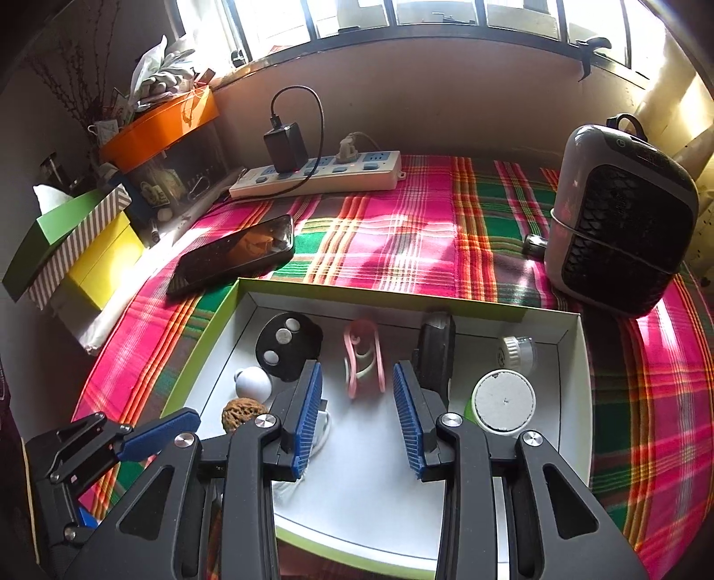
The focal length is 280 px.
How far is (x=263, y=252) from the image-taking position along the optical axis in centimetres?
25.8

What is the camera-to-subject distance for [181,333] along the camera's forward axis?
0.748 feet

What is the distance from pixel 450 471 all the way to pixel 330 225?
0.26 metres

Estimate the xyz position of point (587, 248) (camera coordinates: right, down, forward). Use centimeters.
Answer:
(15.2, -3.3, 13.0)

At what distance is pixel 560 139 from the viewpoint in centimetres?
29.2

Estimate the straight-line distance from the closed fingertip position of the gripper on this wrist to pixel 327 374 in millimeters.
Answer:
49

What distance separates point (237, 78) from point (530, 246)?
0.58 m

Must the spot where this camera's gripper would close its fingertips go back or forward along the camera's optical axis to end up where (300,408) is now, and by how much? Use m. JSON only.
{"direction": "back", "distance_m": 0.043}

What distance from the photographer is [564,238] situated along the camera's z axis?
14.1cm

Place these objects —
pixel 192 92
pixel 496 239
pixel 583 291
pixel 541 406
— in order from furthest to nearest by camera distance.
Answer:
pixel 192 92 > pixel 496 239 > pixel 583 291 > pixel 541 406

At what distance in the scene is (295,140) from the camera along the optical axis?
32.5 centimetres

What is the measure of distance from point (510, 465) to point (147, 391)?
10.76 inches

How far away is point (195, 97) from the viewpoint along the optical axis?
33.1 cm

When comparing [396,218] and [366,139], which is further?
[366,139]

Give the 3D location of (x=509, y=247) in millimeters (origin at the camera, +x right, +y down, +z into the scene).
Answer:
(139, -46, 217)

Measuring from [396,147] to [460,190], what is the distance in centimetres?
18.8

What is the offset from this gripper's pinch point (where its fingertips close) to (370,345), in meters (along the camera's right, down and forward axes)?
(0.008, -0.008, 0.036)

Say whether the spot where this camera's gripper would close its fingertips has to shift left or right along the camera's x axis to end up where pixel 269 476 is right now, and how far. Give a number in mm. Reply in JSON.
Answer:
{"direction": "left", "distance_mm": 26}

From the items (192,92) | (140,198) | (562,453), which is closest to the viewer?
(562,453)

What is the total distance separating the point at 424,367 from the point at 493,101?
16.31 inches

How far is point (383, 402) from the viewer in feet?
0.51

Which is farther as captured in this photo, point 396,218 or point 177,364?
point 396,218

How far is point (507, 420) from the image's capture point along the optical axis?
105 mm

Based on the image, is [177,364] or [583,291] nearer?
[583,291]

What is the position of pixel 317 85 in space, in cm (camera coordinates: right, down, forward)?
(-6.4, -36.8, 36.5)

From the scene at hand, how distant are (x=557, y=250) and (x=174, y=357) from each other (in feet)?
1.07

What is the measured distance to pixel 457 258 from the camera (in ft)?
0.72
